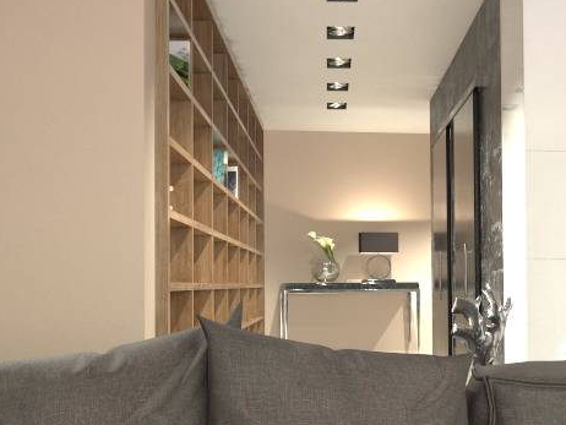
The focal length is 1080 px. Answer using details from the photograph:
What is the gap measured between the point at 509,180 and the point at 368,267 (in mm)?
5995

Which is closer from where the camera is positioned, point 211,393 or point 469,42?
point 211,393

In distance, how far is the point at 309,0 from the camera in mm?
6337

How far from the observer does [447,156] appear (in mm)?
7973

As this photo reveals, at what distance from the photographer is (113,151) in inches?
171

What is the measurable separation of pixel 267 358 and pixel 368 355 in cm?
18

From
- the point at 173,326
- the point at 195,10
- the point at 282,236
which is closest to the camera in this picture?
the point at 173,326

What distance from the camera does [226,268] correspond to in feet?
24.2

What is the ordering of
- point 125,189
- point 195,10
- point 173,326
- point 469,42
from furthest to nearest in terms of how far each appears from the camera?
1. point 469,42
2. point 195,10
3. point 173,326
4. point 125,189

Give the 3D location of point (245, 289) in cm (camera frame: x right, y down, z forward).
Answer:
(-31, 65, 919)

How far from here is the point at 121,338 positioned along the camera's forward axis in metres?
4.29

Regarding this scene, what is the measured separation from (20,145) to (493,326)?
238 cm

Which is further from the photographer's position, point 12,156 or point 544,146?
point 544,146

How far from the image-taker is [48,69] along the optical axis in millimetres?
4376

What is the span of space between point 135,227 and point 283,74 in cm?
442

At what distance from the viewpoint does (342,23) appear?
22.6ft

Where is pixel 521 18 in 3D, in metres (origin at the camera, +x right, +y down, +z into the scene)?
(1.13, -0.92, 5.04)

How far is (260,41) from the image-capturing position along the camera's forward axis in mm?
7405

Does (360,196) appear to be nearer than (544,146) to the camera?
No

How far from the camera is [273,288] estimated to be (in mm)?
11487

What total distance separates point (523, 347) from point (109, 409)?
355 cm

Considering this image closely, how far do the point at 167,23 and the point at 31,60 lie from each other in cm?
60

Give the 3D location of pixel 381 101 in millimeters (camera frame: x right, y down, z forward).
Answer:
(895, -1005, 9727)
